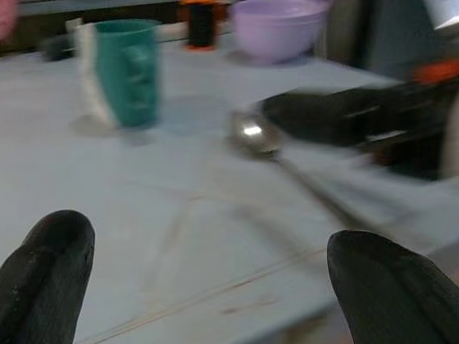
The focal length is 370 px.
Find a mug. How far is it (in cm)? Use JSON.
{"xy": [118, 49], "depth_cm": 31.5}
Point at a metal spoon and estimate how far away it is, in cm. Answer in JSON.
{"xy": [256, 135], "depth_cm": 31.7}
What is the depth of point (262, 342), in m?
0.188
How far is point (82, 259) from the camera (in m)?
0.092
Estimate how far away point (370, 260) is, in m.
0.078
